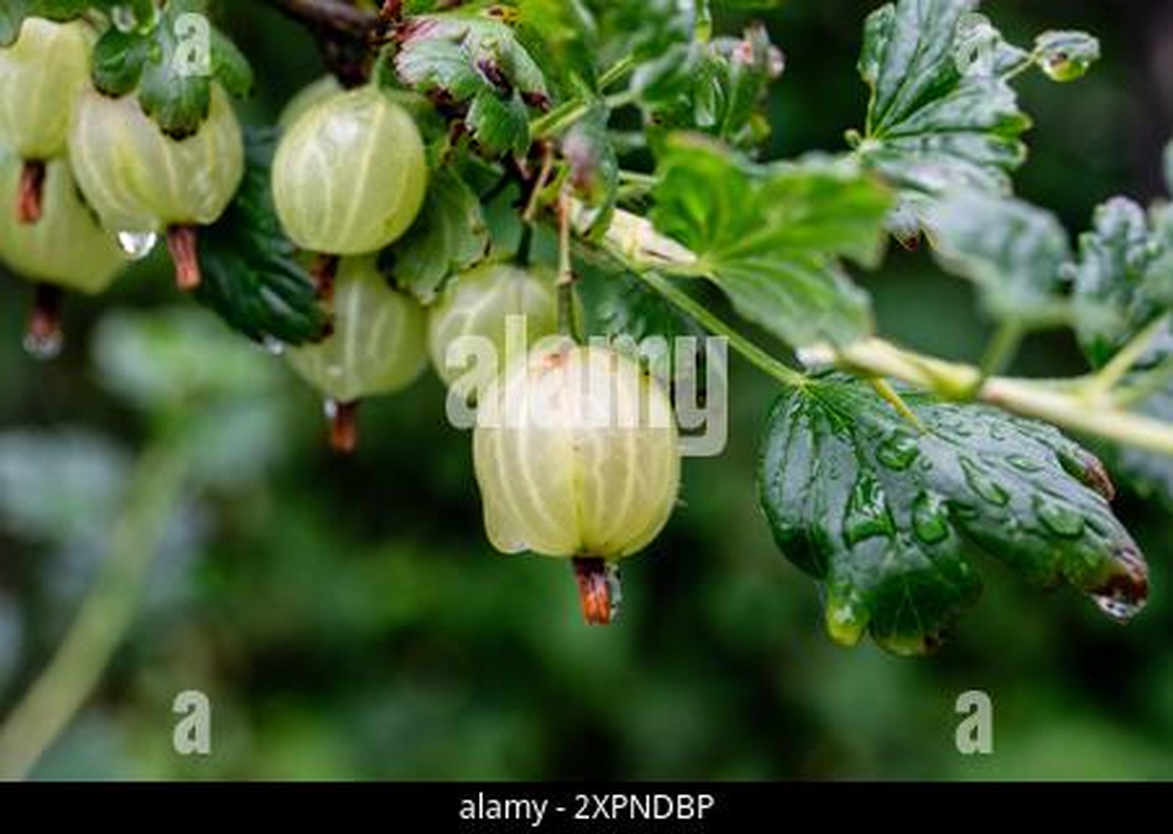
Question: Teleop here, how wide is the ripe gooseberry at (x=577, y=462) so I can set the jaws? Use cm. Answer in a sentence.
Answer: For the ripe gooseberry at (x=577, y=462), the width is 1.8 cm.

Question: Please estimate how far the ripe gooseberry at (x=577, y=462) lies from the berry stem at (x=564, y=269). Use cm. Answer in a sentence.
Answer: The 3D distance between the ripe gooseberry at (x=577, y=462) and the berry stem at (x=564, y=269) comes to 1.7 cm.

Question: What's the physical length of the ripe gooseberry at (x=577, y=462)? Use cm. Answer in a sentence.
Answer: The span of the ripe gooseberry at (x=577, y=462) along its longest direction is 2.5 cm.

